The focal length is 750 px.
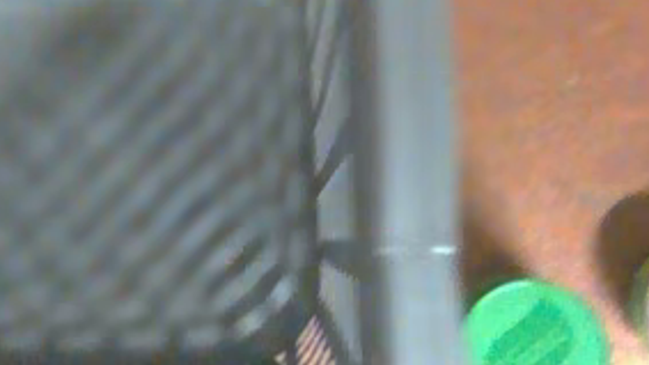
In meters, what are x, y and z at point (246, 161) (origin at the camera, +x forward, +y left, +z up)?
(0.427, 0.046, 0.012)

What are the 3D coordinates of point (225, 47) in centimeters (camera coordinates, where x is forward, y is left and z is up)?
(43.2, 5.9, 8.0)

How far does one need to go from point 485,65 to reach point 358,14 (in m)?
0.291

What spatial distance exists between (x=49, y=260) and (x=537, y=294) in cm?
26.6

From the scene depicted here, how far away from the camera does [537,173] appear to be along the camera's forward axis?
0.447m

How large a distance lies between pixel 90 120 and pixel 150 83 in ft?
0.140

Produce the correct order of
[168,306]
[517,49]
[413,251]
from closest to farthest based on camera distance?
[413,251] < [168,306] < [517,49]

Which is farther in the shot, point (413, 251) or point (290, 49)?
point (290, 49)

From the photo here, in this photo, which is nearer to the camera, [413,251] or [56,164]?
[413,251]

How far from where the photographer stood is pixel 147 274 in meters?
0.425

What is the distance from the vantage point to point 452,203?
0.560ft

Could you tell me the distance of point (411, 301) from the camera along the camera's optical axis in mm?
168

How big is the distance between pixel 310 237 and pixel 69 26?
19.4cm

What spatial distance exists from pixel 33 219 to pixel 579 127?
32.3 centimetres

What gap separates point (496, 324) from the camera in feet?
1.184

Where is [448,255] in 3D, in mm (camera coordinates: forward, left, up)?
(169, -26, -16)

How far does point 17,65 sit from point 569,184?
0.335 m

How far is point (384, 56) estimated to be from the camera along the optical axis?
0.170 metres

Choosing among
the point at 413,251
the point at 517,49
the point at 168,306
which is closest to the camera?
the point at 413,251

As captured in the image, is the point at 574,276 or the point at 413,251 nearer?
the point at 413,251

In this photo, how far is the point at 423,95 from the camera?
17.1cm

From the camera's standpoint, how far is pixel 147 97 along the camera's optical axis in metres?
0.432

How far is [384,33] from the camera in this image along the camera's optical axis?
0.170 m
